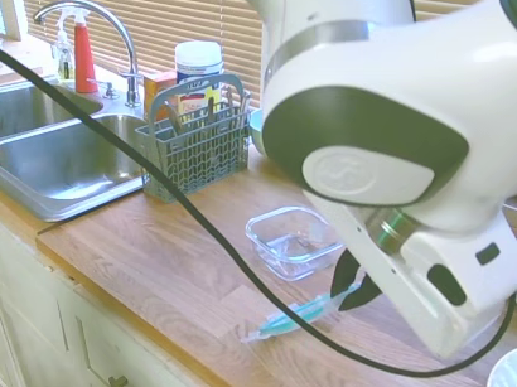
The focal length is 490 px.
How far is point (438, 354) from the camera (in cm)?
38.9
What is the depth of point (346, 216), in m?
0.427
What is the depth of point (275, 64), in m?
0.285
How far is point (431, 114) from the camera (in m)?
0.246
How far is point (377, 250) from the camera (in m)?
0.407
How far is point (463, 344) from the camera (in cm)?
35.4
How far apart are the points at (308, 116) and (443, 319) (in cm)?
21.6
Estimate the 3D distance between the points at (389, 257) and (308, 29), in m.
0.205
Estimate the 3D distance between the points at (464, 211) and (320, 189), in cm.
9.6
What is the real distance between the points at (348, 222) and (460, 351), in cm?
13.1
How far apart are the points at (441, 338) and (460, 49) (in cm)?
23.3
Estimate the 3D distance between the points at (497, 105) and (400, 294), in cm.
20.4
